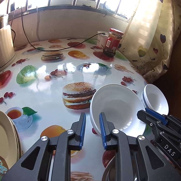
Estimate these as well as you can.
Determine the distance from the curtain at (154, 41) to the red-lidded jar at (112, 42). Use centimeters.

~40.3 cm

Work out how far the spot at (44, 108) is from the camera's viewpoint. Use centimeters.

~17.5 cm

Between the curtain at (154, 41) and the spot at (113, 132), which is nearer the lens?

the spot at (113, 132)

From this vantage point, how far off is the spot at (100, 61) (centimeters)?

~33.9 cm

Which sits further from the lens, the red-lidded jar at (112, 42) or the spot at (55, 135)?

the red-lidded jar at (112, 42)

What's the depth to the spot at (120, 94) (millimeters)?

~157 mm

